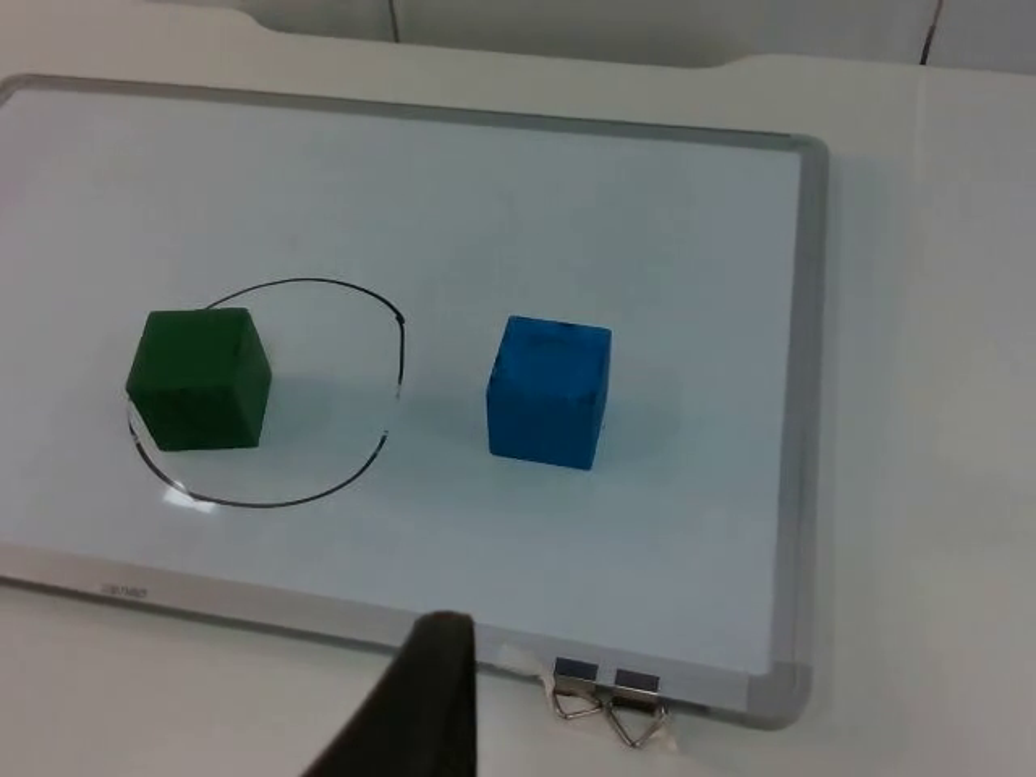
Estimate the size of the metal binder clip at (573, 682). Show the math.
Real span ≈ 2.3 cm
Edges: (569, 659), (579, 718)
Apparent span = √((579 - 569)² + (718 - 659)²) = 60 px
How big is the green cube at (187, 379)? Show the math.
Real span ≈ 7.1 cm
Edges: (126, 383), (270, 376)
Apparent span = √((270 - 126)² + (383 - 376)²) = 144 px
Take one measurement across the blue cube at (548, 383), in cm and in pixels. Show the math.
Real span ≈ 6.8 cm
Edges: (536, 462), (558, 323)
Apparent span = √((558 - 536)² + (462 - 323)²) = 141 px
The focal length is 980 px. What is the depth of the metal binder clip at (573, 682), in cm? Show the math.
Distance from the camera = focal length × real span / apparent span = 980 × 2.3 / 60 = 37.6 cm
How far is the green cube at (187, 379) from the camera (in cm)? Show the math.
Distance from the camera = focal length × real span / apparent span = 980 × 7.1 / 144 = 48.3 cm
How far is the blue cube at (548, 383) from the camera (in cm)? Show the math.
Distance from the camera = focal length × real span / apparent span = 980 × 6.8 / 141 = 47.3 cm
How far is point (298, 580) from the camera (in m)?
0.44
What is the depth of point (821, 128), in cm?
65.0
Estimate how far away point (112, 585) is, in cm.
44.7
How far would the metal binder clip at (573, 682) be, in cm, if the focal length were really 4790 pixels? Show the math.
Distance from the camera = focal length × real span / apparent span = 4790 × 2.3 / 60 = 183.6 cm
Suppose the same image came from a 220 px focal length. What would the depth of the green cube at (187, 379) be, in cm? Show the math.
Distance from the camera = focal length × real span / apparent span = 220 × 7.1 / 144 = 10.8 cm
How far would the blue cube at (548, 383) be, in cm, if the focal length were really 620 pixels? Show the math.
Distance from the camera = focal length × real span / apparent span = 620 × 6.8 / 141 = 29.9 cm
